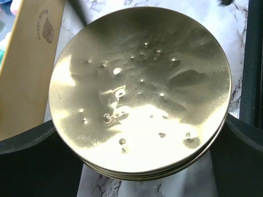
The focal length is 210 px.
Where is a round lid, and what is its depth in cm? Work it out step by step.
Location: (141, 94)
Opposite edges: (52, 75), (226, 111)
Apparent size = √((226 − 52)² + (111 − 75)²) = 178 px
Physical size ≈ 7.7 cm
Depth = focal length × physical size ÷ apparent size = 210 × 7.7 ÷ 178 = 9.1 cm
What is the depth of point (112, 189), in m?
0.14
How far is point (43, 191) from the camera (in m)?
0.08
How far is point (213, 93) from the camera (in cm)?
8.7
